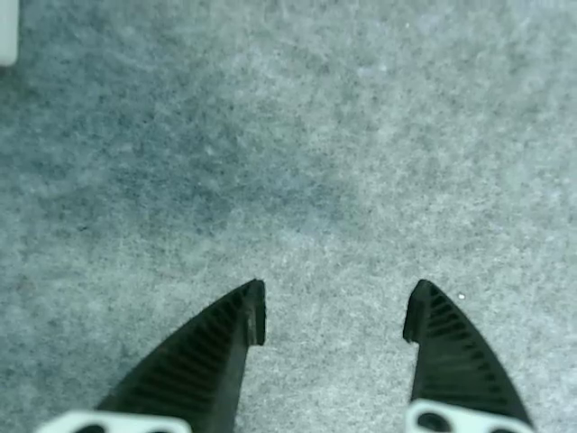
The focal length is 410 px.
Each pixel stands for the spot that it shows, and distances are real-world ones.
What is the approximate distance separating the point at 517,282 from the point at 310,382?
90 mm

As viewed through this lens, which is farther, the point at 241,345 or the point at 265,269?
the point at 265,269

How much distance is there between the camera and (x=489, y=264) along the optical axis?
0.515 feet

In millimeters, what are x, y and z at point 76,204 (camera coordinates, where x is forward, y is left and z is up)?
(143, 78, 4)

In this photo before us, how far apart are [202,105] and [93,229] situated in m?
0.059

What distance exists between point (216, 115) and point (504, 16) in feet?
0.343

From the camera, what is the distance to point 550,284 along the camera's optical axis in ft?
0.528

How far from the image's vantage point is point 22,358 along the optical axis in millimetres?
153

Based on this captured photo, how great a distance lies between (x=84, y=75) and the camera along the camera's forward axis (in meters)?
0.135

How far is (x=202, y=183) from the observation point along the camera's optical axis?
0.144 meters

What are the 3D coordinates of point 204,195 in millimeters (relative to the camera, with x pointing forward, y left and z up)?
(145, 33, 8)

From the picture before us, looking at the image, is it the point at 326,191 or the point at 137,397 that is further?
the point at 326,191

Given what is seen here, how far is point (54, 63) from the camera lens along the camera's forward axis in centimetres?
13.4

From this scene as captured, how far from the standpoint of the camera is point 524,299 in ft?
0.528

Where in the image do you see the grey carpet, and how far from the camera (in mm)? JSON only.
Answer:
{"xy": [379, 134], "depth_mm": 144}

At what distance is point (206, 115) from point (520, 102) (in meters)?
0.111

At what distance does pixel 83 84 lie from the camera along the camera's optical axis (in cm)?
13.6
